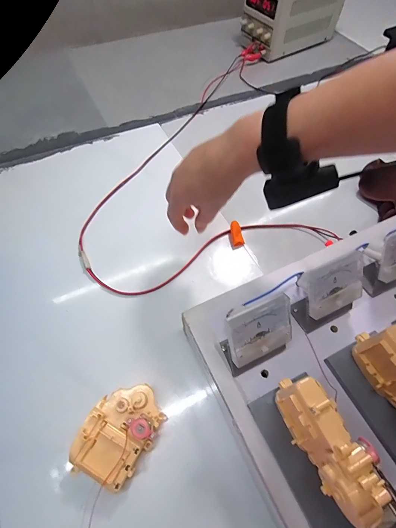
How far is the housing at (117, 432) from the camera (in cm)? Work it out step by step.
Endpoints: (148, 385), (88, 476)
True size ≈ 11.9 cm
Apparent size = √((148 − 88)² + (476 − 385)²) = 109 px
Focal length ≈ 280 px
Depth = focal length × true size ÷ apparent size = 280 × 11.9 ÷ 109 = 30.6 cm
